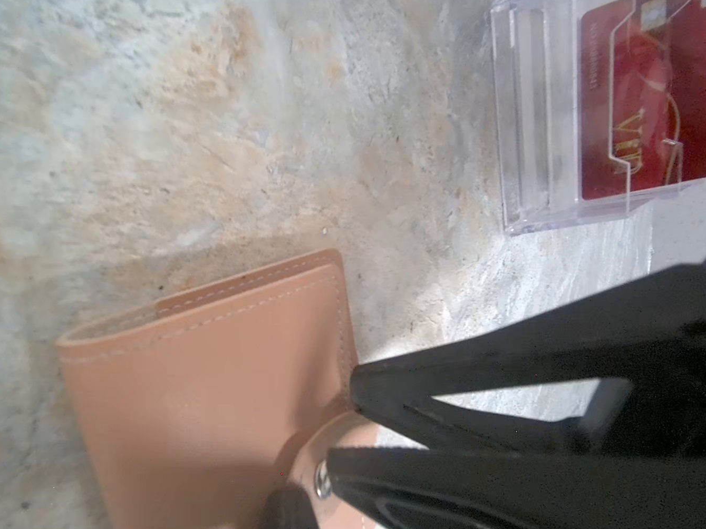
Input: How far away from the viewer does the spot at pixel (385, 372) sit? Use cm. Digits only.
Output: 10.3
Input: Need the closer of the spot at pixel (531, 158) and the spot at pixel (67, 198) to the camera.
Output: spot at pixel (67, 198)
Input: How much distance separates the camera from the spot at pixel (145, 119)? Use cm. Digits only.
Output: 7.3
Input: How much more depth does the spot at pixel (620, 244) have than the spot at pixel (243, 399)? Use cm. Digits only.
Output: 31.9
